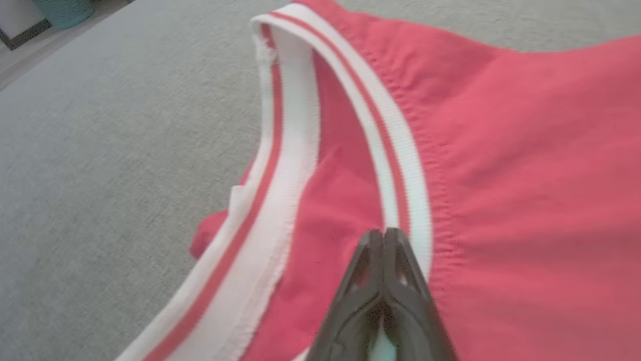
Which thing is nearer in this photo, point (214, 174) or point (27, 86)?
point (214, 174)

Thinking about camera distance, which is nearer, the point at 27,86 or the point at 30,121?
the point at 30,121

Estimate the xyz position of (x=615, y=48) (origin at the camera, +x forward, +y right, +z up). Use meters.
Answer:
(0.102, 0.093, 0.043)

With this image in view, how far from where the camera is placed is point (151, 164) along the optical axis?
0.219m

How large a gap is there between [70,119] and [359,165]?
0.274 meters

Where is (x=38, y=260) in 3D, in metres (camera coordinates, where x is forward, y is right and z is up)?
(0.211, -0.151, -0.044)

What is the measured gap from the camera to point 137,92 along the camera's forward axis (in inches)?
11.43

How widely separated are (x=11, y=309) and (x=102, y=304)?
0.228ft

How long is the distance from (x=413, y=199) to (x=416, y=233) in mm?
11

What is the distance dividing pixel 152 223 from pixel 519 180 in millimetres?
167

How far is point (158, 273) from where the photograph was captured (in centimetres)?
16.5

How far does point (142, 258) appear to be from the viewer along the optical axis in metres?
0.175

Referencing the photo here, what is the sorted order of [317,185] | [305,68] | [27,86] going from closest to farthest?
[317,185] → [305,68] → [27,86]

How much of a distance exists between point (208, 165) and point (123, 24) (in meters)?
0.336

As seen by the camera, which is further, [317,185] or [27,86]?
[27,86]

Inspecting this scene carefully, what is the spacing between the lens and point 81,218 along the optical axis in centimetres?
21.5

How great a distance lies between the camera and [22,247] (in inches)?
8.83

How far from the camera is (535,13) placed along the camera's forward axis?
0.187 metres

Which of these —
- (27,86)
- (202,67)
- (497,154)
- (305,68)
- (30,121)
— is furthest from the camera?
(27,86)

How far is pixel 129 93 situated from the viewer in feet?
0.963

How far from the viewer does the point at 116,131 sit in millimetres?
261

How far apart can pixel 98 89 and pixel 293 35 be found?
244 millimetres

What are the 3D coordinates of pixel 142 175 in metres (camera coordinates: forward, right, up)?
(0.216, -0.098, 0.002)
